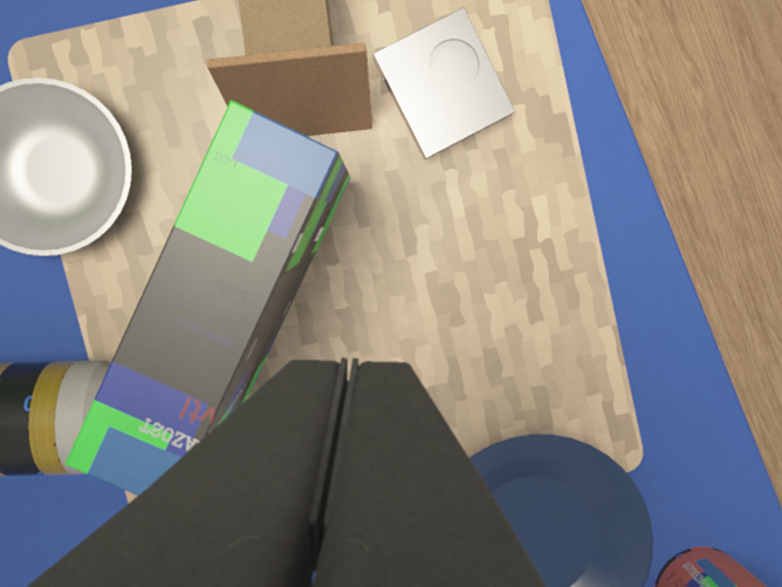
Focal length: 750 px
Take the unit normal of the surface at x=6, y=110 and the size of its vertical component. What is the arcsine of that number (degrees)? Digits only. 35
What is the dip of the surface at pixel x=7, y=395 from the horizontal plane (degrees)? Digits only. 38
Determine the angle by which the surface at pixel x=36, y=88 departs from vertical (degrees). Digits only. 23
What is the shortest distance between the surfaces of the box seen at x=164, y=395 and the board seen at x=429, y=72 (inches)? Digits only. 1.9
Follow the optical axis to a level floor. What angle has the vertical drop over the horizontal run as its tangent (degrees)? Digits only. 84
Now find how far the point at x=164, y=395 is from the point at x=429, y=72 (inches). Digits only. 10.5
